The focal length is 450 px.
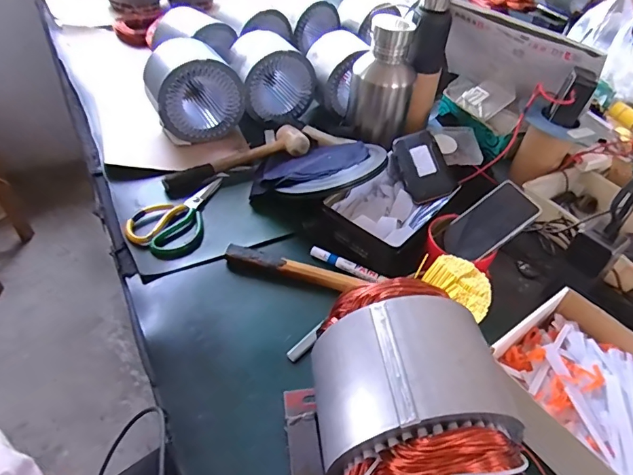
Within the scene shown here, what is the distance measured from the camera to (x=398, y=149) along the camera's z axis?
768 mm

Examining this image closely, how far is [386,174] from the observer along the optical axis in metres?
0.758

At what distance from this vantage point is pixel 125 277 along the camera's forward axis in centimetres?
61.0

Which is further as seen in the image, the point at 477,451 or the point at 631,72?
the point at 631,72

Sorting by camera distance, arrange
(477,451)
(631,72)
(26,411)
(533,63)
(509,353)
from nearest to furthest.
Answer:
1. (477,451)
2. (509,353)
3. (533,63)
4. (631,72)
5. (26,411)

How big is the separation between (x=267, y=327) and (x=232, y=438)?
144 millimetres

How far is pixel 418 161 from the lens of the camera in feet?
2.437

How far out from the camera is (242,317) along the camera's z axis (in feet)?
1.920

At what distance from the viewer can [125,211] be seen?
0.697m

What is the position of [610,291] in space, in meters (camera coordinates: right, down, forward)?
(0.456, 0.083, 0.665)

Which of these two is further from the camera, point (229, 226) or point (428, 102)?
point (428, 102)

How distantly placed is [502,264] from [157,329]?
1.692 ft

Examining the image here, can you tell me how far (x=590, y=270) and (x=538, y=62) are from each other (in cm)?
43.9

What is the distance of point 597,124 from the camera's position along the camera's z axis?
85.6cm

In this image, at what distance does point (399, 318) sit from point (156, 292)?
1.221ft

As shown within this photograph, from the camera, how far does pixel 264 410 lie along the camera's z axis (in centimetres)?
49.1

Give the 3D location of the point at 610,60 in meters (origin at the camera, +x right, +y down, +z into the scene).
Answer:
(0.774, -0.465, 1.133)

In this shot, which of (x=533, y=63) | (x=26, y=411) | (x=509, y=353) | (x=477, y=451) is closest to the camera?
(x=477, y=451)

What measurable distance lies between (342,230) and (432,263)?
0.160m

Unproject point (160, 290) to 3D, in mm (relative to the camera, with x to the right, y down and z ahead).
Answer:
(-205, 70, 603)

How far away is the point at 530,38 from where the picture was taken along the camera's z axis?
779mm

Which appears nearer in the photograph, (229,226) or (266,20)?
(229,226)

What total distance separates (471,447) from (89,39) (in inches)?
48.72
